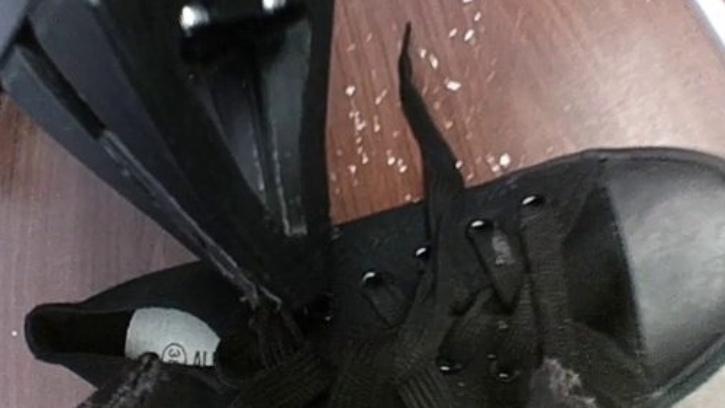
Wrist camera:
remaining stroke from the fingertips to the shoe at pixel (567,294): 2.2 centimeters
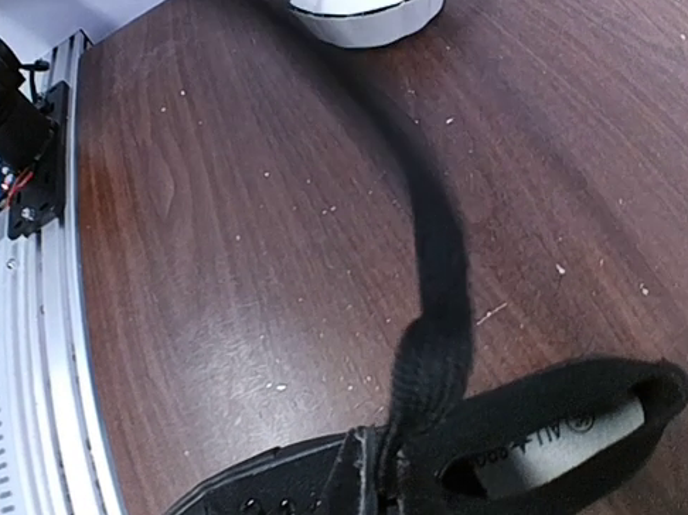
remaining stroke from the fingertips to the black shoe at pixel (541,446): 4.8 centimeters
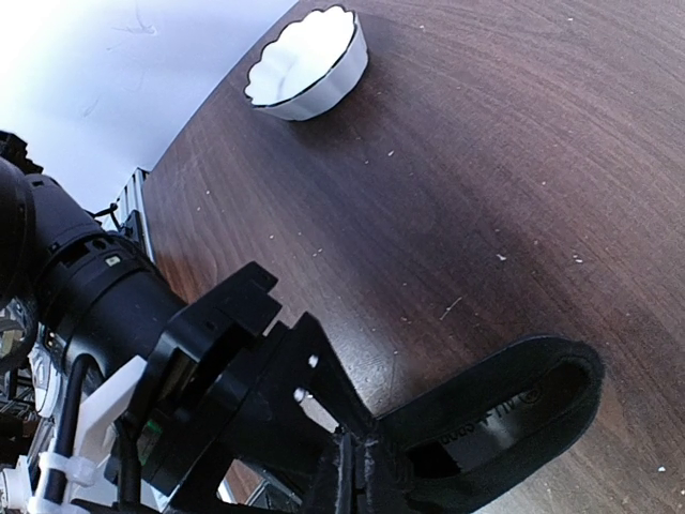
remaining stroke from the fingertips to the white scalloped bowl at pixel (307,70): 34.6 centimeters
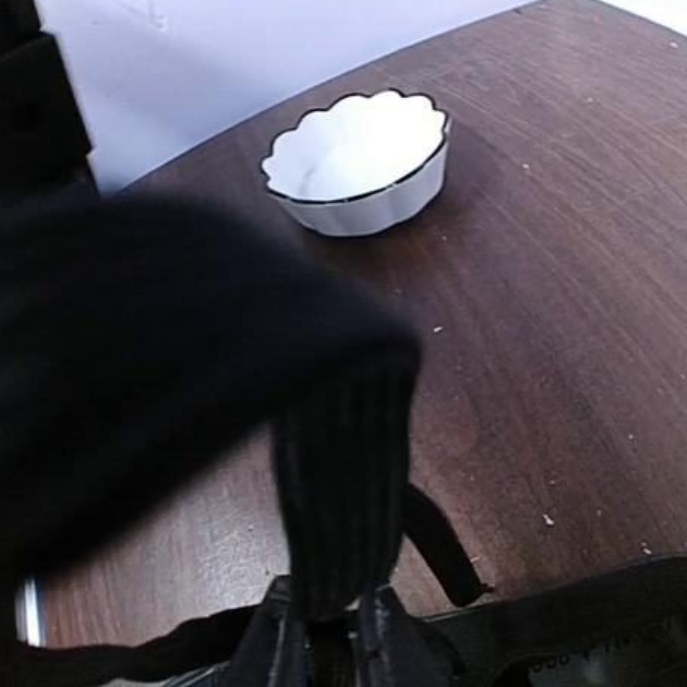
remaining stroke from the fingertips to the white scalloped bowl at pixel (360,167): 34.2 centimeters
